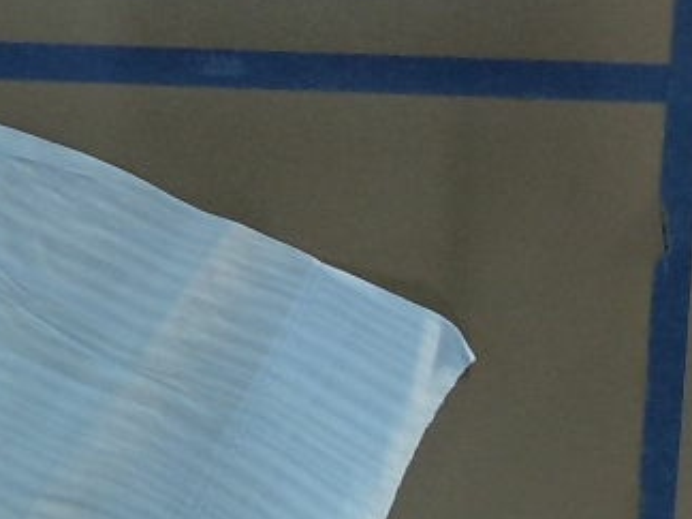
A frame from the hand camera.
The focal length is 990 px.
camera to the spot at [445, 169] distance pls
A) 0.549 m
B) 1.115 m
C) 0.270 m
C) 0.270 m
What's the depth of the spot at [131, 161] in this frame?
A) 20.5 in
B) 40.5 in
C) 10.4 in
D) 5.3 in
C) 10.4 in
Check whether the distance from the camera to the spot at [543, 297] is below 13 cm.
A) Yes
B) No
B) No
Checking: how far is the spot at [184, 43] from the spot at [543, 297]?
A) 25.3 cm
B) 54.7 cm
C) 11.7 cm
C) 11.7 cm
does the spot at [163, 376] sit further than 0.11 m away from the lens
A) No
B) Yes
B) Yes
